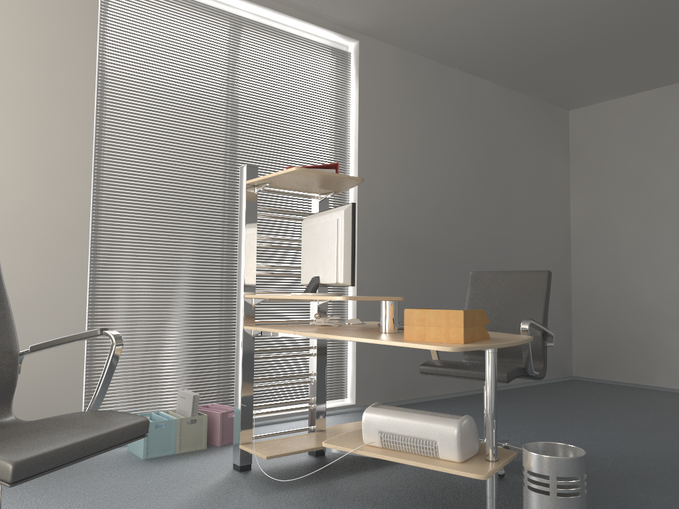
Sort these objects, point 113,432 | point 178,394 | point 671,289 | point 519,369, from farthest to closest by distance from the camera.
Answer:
1. point 671,289
2. point 178,394
3. point 519,369
4. point 113,432

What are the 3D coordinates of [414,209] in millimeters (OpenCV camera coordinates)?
(643, -383, 5027)

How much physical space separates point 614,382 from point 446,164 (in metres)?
2.93

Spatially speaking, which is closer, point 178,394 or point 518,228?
point 178,394

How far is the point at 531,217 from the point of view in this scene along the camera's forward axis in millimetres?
6090

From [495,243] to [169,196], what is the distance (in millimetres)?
3257

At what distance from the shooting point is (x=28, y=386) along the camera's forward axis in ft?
10.3

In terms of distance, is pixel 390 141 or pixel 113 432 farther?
pixel 390 141

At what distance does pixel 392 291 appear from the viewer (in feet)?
15.8

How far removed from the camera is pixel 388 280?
480 centimetres

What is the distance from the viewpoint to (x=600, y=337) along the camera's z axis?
622 centimetres

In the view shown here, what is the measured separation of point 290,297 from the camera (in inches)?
104

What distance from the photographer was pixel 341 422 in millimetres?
4116

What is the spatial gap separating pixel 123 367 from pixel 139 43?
201cm

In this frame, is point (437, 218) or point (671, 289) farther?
point (671, 289)

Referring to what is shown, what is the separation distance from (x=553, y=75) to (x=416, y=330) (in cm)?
436

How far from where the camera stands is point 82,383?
3313 mm

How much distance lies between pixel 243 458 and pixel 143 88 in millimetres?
2311

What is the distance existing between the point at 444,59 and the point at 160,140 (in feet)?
9.06

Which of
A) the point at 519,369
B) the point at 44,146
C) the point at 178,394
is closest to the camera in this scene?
the point at 519,369

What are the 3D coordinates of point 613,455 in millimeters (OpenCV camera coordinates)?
(1558, 1143, 3340)

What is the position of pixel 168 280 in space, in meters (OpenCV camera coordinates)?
(-1.08, 0.17, 3.72)

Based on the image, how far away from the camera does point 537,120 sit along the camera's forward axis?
20.5ft
